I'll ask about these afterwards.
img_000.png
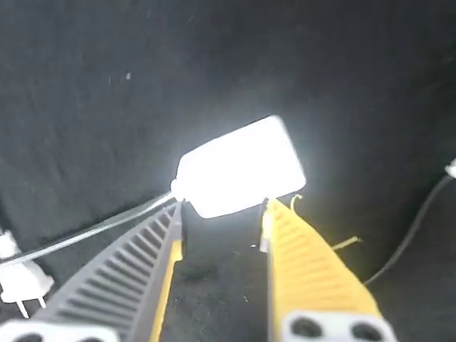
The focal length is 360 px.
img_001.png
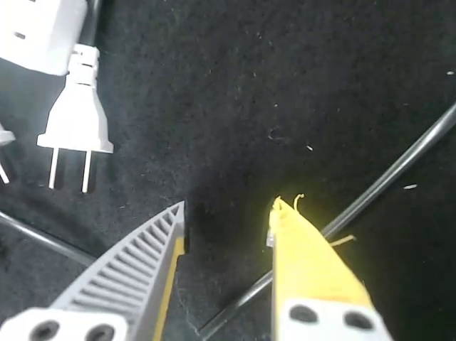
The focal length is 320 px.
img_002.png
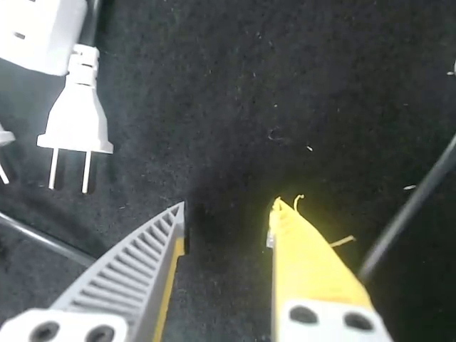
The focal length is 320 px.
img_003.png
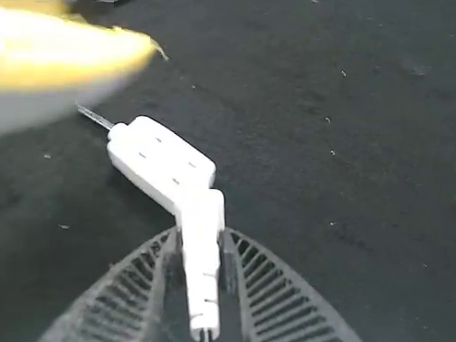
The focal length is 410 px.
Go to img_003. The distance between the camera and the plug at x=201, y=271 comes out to 4.5 inches.
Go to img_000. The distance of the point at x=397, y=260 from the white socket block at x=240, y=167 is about 4.6 inches.
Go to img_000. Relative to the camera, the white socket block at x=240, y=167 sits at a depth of 5.8 inches.
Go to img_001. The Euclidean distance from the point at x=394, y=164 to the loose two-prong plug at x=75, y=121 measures 4.5 inches.
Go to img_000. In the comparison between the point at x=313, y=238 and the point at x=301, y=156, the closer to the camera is the point at x=313, y=238.
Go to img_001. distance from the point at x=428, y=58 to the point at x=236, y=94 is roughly 2.7 inches
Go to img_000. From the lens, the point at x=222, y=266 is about 7.9 inches away.
